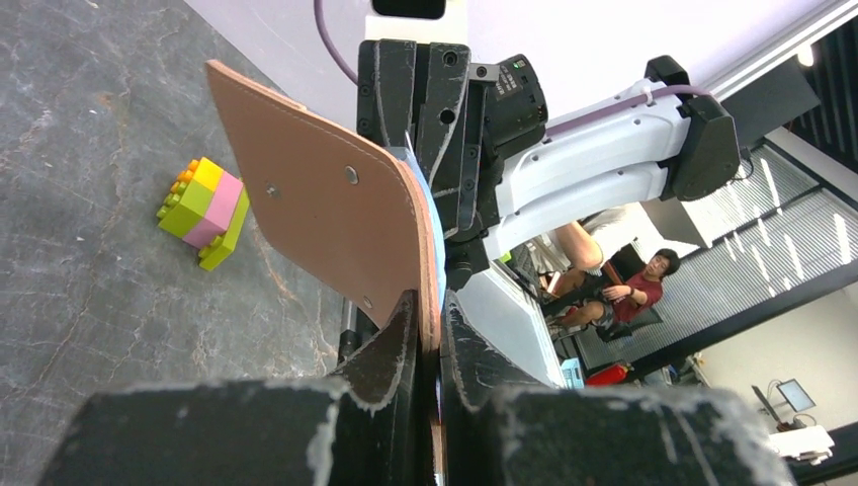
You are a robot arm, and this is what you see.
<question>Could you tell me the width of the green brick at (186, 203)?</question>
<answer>3 cm wide.</answer>
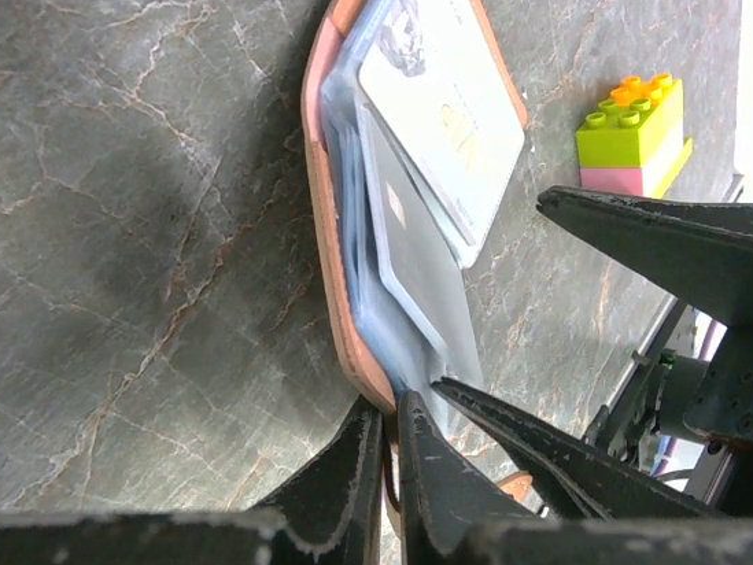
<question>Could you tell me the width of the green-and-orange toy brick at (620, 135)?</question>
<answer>4 cm wide.</answer>
